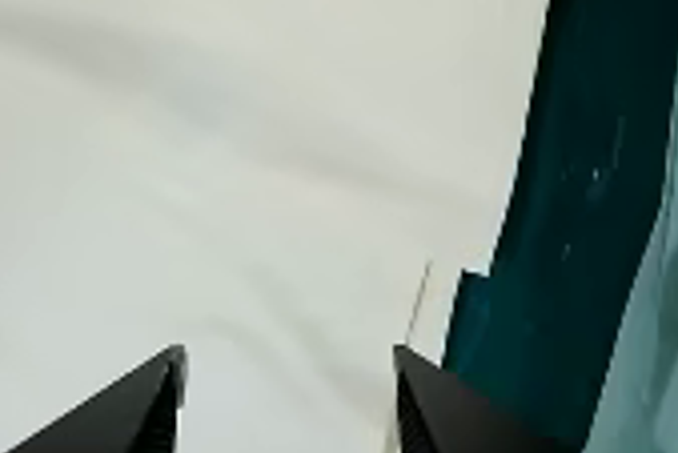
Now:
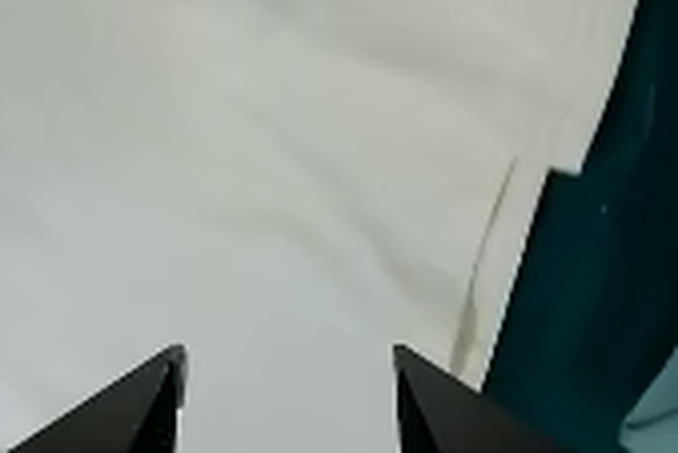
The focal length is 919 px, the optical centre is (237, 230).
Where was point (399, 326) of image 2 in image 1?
[340, 420]
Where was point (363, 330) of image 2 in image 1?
[306, 424]
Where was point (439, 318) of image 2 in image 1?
[377, 411]
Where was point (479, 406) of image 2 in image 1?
on the gripper
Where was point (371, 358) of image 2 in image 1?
[315, 451]
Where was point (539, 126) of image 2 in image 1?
[459, 232]
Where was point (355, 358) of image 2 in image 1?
[300, 451]
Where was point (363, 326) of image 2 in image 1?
[306, 420]
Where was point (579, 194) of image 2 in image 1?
[499, 294]
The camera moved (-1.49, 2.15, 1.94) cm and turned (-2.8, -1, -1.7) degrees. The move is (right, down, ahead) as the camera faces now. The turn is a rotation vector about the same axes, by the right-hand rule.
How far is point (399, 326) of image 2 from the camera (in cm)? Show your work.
In image 1: (340, 420)
Lens distortion: small
Without the rotation = (340, 420) rotated by (2.8, 1, 1.7) degrees = (350, 377)
Disparity in y = 377 - 326 = 51 px
Pixels from centre = 377 - 230 = 147 px
Depth = (focal length * move down - pixels from centre * move ahead) / disparity = (919 * 2.15 - 147 * 1.94) / 51 = (1975.85 - 285.18) / 51 = 1690.67 / 51 = 33.2 cm
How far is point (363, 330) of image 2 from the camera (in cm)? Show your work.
In image 1: (306, 424)
Lens distortion: small
Without the rotation = (306, 424) rotated by (2.8, 1, 1.7) degrees = (316, 380)
Disparity in y = 380 - 330 = 50 px
Pixels from centre = 380 - 230 = 150 px
Depth = (focal length * move down - pixels from centre * move ahead) / disparity = (919 * 2.15 - 150 * 1.94) / 50 = (1975.85 - 291) / 50 = 1684.85 / 50 = 33.7 cm
